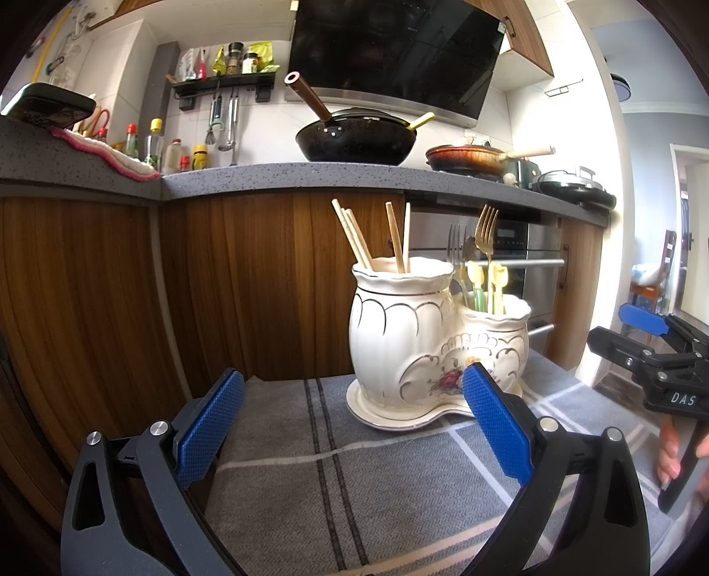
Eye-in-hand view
How far is the surface at (141,299) from me, looking through this camera?
Roughly 32.1 cm from the viewpoint.
How far is the surface at (152,292) from me, looking through this camera?
Roughly 36.7 cm from the viewpoint.
How far is the surface at (312,449) from me, looking through this camera?
Roughly 21.2 cm from the viewpoint.
